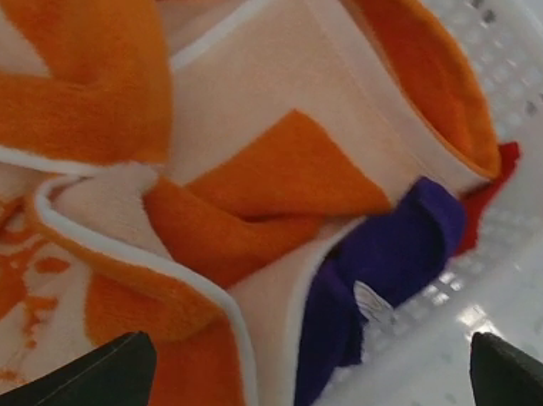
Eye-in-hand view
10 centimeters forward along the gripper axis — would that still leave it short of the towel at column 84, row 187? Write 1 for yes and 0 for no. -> 0
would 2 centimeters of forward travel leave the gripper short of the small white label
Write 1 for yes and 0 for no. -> 1
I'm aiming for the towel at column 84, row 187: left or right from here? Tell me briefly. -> I'm going with left.
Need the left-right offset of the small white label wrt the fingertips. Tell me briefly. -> Looks like 2.3 centimeters to the right.
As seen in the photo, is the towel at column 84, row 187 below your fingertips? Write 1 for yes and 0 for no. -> 0.
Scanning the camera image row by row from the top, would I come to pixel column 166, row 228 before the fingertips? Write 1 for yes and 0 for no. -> 1.
